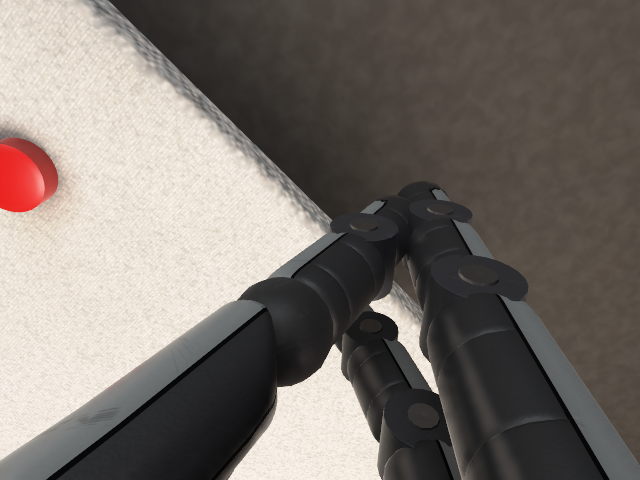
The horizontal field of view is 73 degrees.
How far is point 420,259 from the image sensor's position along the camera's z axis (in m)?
0.096

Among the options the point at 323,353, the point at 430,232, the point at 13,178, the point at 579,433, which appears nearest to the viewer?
the point at 579,433

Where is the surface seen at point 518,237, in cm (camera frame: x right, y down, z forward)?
(55.4, -0.7, 121.3)

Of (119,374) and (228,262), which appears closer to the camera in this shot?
(228,262)

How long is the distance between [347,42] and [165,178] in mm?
802

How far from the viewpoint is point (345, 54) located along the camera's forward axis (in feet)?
3.316

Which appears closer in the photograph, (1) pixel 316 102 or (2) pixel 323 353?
(2) pixel 323 353

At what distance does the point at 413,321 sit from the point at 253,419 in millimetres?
355

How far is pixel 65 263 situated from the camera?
368 mm

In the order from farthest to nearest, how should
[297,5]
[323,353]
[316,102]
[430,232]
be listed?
[316,102], [297,5], [430,232], [323,353]

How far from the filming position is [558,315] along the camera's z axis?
1327mm

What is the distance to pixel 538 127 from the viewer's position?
42.45 inches

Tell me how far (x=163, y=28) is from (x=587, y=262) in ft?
4.185

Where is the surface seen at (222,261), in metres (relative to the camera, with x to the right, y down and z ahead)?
(-0.082, 0.018, 0.365)

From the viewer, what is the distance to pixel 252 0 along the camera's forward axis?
3.164 ft

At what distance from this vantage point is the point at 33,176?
31.0cm

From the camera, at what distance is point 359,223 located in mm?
102

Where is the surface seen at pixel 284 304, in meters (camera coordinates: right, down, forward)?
(-0.006, 0.011, 0.071)

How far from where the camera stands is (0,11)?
11.19 inches

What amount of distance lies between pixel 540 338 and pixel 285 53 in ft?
3.456

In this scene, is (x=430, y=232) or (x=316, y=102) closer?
(x=430, y=232)

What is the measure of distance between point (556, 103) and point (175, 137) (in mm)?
1032

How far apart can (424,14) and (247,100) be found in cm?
45.1
